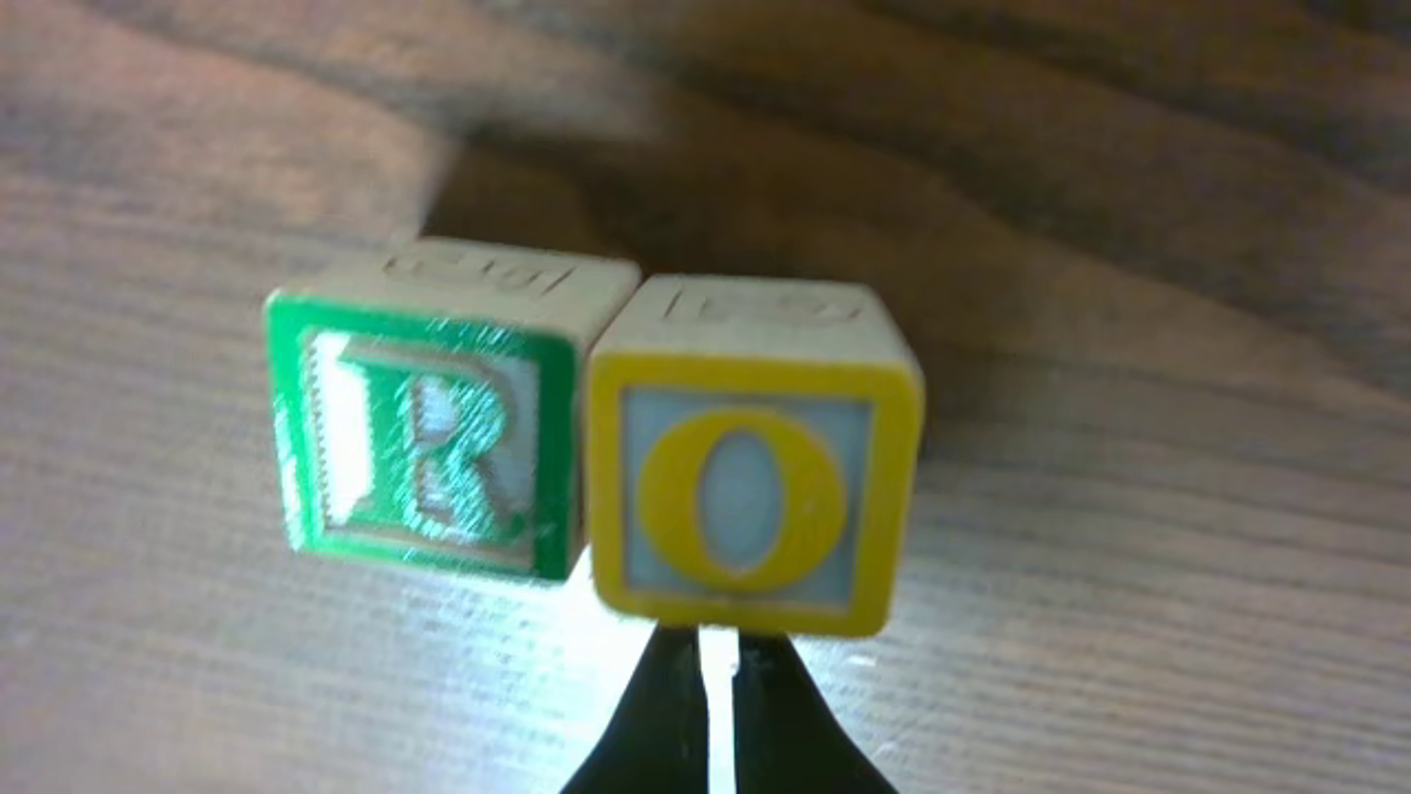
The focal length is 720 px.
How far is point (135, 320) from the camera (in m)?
0.10
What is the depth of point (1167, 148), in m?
0.08
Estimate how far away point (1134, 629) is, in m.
0.10
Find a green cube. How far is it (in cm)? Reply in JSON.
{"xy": [433, 338], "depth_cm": 6.4}
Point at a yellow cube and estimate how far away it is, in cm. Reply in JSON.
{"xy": [757, 400], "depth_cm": 6.3}
